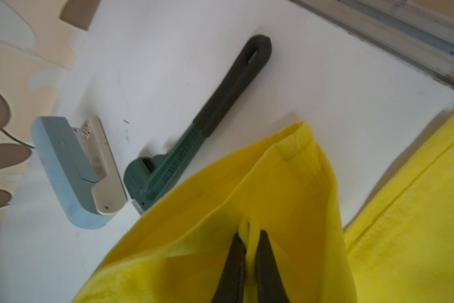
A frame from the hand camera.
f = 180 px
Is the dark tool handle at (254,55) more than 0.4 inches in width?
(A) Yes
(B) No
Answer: (A)
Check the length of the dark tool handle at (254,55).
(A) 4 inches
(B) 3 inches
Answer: (A)
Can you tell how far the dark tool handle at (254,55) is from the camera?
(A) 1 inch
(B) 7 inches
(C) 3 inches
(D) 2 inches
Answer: (B)
